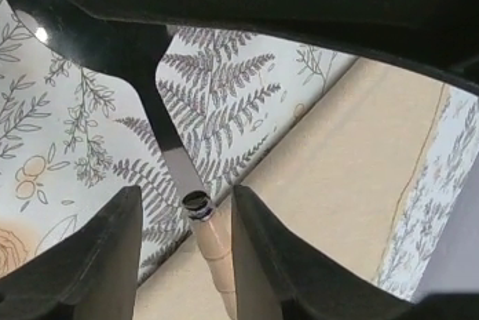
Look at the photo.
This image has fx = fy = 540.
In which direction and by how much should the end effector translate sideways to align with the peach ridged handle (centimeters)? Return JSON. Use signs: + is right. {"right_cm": 0.8}
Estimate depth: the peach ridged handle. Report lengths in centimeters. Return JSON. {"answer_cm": 15.6}
